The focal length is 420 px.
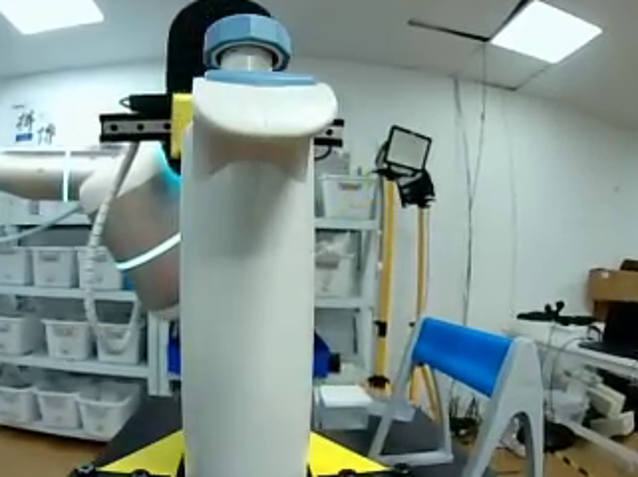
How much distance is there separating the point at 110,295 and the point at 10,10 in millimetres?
1860

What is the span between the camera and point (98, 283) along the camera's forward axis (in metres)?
2.011

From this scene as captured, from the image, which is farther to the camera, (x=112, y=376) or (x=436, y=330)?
(x=112, y=376)

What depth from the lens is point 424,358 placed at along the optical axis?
0.616 metres

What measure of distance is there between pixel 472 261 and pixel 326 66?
1721 millimetres

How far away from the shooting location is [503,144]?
3040 millimetres

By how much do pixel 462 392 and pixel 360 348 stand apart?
903 mm

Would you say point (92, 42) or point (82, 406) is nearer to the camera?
point (82, 406)

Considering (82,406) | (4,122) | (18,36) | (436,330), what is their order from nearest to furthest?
(436,330), (82,406), (18,36), (4,122)

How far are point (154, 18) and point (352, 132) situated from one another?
1.515m

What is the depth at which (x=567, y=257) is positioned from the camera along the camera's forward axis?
304.7cm

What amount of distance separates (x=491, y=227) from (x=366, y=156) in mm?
1069

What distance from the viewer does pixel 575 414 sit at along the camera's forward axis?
238.5 centimetres

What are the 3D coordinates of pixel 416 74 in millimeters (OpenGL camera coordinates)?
(771, 1245, -2977)

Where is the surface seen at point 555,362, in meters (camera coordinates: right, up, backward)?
(1.890, -0.891, -2.807)

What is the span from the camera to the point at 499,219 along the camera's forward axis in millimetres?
2967

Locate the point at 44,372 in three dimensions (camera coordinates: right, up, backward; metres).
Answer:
(-1.732, -0.839, -2.160)

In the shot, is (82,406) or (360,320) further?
(360,320)

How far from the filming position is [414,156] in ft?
7.098

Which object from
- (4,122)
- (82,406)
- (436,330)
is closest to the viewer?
(436,330)

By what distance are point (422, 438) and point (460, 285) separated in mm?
2213

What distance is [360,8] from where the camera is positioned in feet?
7.381

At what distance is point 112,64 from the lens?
2.660 meters
